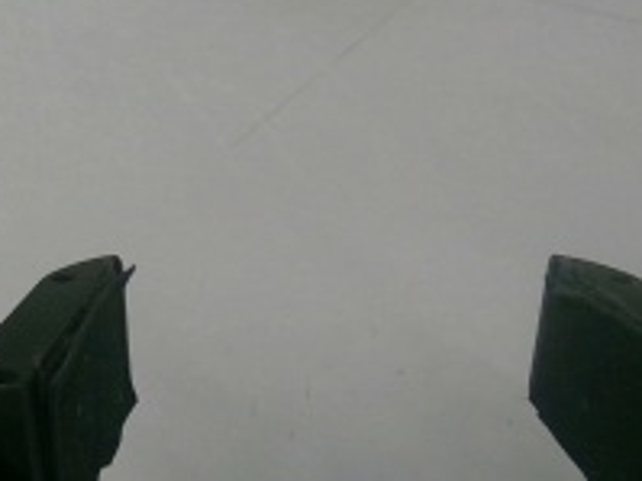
Operator: Depth to the spot at x=514, y=405, please.
Robot: 15.0 centimetres
Operator: Give me the range from the camera to the spot at x=498, y=175.
Robot: 20.6 centimetres
Operator: Of the two, the spot at x=304, y=24 and the spot at x=150, y=172, which is closest to the camera?
Robot: the spot at x=150, y=172
Operator: Which sits closer to the camera, the spot at x=69, y=4 or the spot at x=53, y=159, in this frame?
Robot: the spot at x=53, y=159
